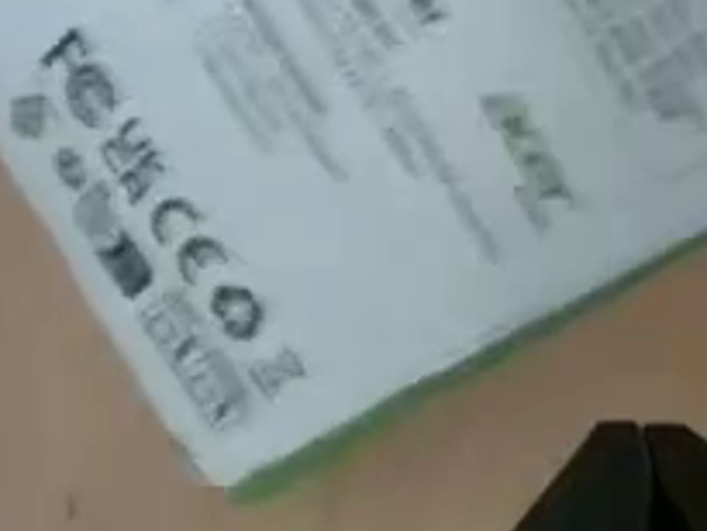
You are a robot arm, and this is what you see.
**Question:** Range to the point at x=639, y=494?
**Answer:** approximately 0.085 metres

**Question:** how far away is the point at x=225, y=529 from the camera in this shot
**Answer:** approximately 0.147 metres

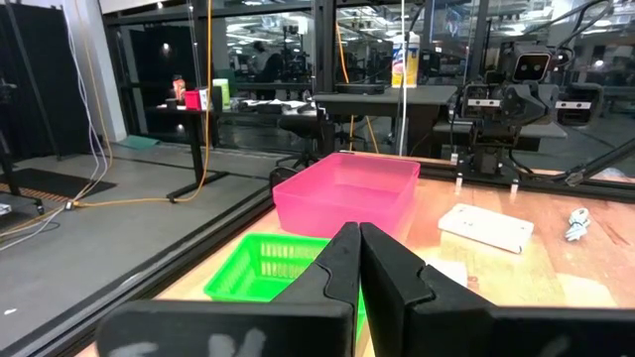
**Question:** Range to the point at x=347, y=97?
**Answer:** approximately 1.128 metres

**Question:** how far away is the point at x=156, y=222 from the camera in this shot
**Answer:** approximately 2.356 metres

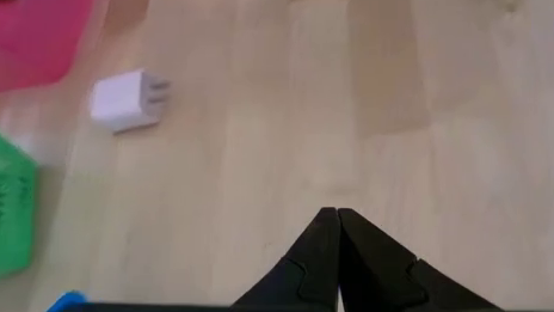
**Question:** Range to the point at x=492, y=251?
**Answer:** approximately 0.203 metres

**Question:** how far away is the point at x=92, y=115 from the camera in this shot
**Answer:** approximately 0.298 metres

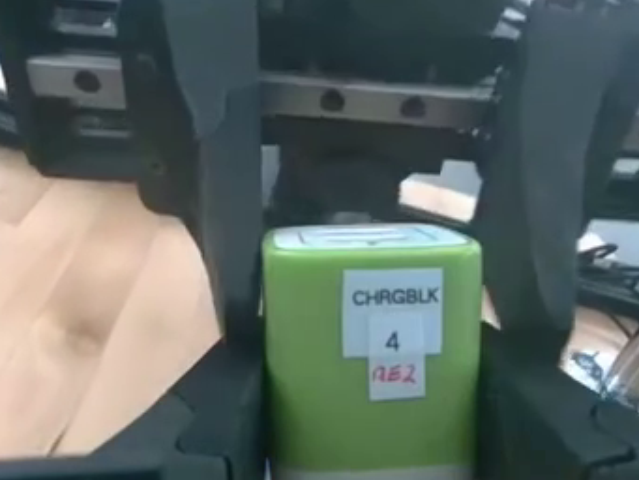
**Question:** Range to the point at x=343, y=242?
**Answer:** approximately 0.090 metres

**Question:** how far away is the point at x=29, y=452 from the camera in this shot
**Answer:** approximately 0.296 metres

